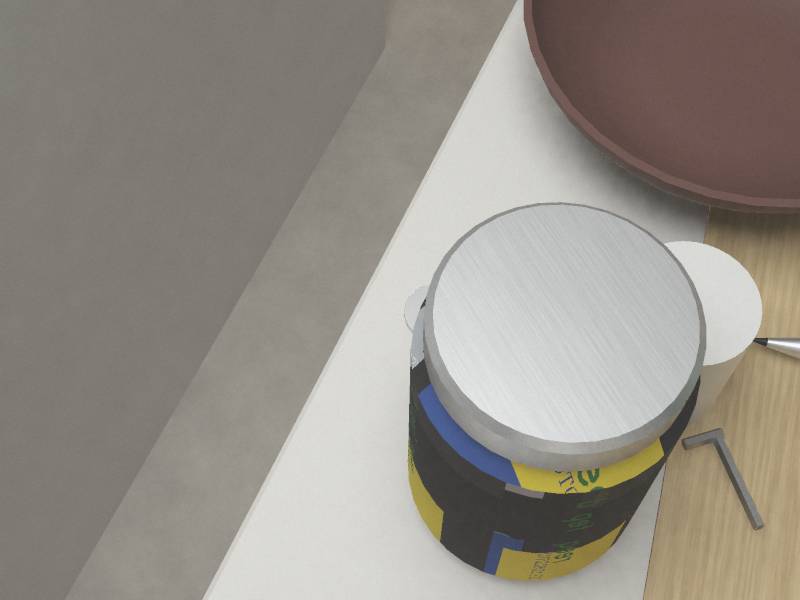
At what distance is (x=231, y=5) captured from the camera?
106.8 cm

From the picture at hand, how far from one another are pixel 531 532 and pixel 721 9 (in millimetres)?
238

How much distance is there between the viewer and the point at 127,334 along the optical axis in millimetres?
1125

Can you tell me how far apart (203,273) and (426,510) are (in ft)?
3.128

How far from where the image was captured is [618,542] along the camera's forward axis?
0.348m

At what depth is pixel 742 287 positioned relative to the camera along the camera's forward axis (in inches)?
13.03

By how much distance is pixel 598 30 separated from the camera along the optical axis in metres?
0.426

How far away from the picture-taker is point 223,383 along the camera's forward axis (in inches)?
53.09

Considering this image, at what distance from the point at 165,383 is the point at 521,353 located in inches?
41.50

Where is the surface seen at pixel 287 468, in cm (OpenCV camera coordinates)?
(-3.5, 5.2, 35.8)

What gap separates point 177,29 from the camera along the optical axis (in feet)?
3.230

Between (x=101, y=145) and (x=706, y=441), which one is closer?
(x=706, y=441)

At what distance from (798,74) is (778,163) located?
4.2cm

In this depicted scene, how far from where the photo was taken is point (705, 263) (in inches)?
13.17

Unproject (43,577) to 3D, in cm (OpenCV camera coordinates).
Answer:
(-35.5, 27.6, 115.5)

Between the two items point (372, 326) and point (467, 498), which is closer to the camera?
point (467, 498)

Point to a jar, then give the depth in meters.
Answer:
(548, 386), 0.257 meters

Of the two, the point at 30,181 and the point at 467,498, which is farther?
the point at 30,181
